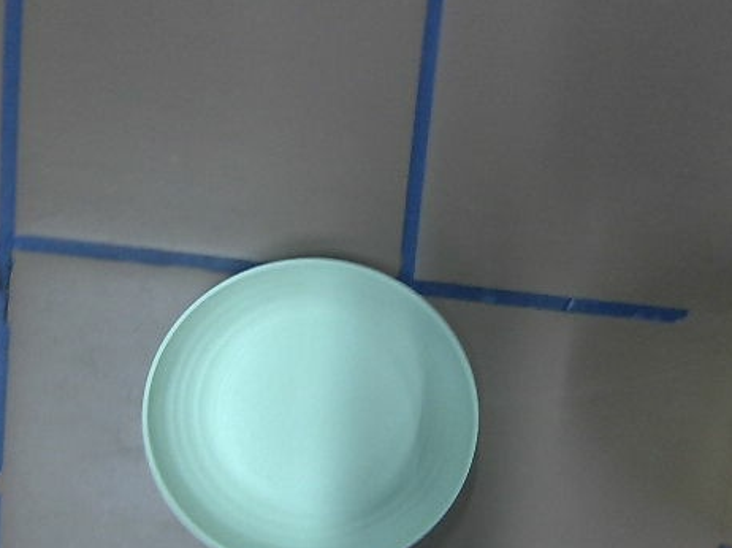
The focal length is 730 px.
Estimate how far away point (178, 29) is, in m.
0.439
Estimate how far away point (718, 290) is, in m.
0.492
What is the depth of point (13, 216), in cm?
44.8
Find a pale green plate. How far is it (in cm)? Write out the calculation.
Location: (309, 403)
Edges: (143, 417), (477, 417)
Apparent size = 477 - 143 = 334 px
True size ≈ 21.0 cm
Depth = focal length * true size / apparent size = 730 * 21.0 / 334 = 45.9 cm
